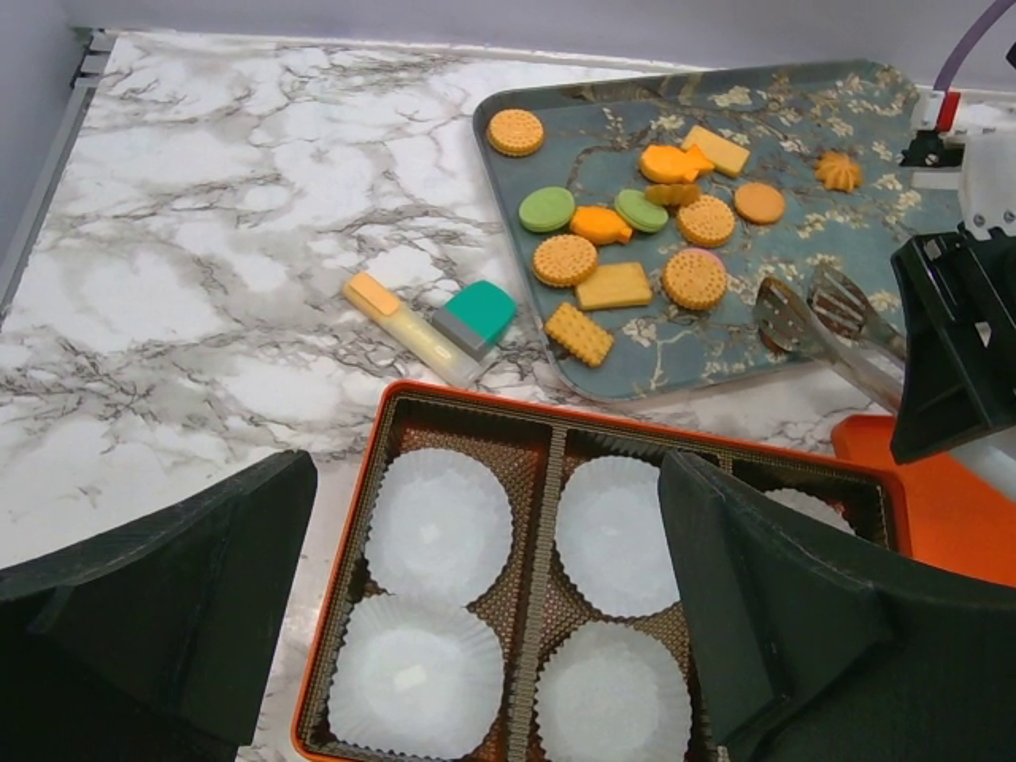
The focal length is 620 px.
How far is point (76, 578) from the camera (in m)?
0.07
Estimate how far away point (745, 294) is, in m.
0.49
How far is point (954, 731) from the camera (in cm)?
5.7
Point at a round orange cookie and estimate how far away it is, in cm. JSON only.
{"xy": [565, 261], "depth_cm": 46.3}
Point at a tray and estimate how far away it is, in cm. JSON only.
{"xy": [791, 111], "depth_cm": 59.2}
